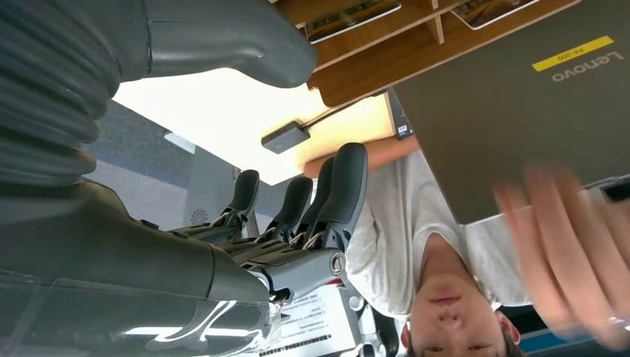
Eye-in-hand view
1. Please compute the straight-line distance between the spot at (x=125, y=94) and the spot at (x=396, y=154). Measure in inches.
They're about 19.4in apart.
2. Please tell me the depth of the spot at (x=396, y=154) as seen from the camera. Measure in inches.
I'd say 26.1in.
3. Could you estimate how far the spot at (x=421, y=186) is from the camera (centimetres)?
64.8cm from the camera.
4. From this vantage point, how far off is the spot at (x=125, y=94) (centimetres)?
35.4cm, roughly.
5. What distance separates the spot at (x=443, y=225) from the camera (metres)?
Its depth is about 0.614m.
